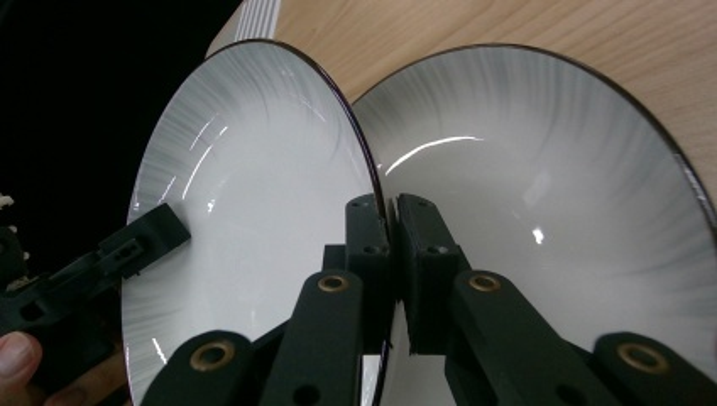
Looking at this photo, what's the depth of the spot at pixel <290, 288>, in mm? Answer in a sentence. -> The estimated depth of the spot at pixel <290, 288> from the camera is 160mm.
How long would a straight line from the spot at pixel <193, 164> to the spot at pixel <582, 276> be, in mm? Answer in a sentence. -> The spot at pixel <193, 164> and the spot at pixel <582, 276> sit about 179mm from each other.
So how far away from us is the spot at pixel <193, 164> in this picture, in mm? Answer in a sentence. -> The spot at pixel <193, 164> sits 191mm from the camera.
